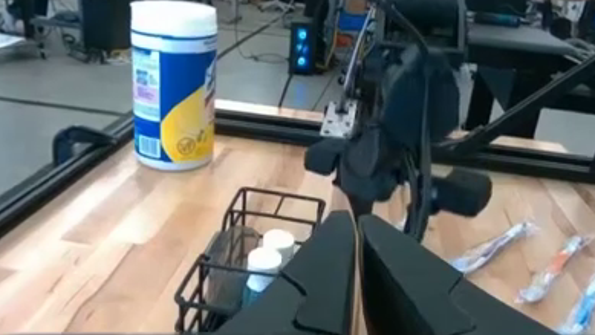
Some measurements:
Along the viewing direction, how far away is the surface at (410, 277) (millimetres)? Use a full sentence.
The camera sees the surface at (410, 277) at a depth of 76 mm.
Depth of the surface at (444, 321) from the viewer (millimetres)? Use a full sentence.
The picture puts the surface at (444, 321) at a depth of 62 mm.
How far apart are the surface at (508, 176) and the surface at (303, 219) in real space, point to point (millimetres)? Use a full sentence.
The direct distance between the surface at (508, 176) and the surface at (303, 219) works out to 267 mm.
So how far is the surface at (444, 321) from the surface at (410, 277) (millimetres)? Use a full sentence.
Measured point to point, the surface at (444, 321) and the surface at (410, 277) are 14 mm apart.
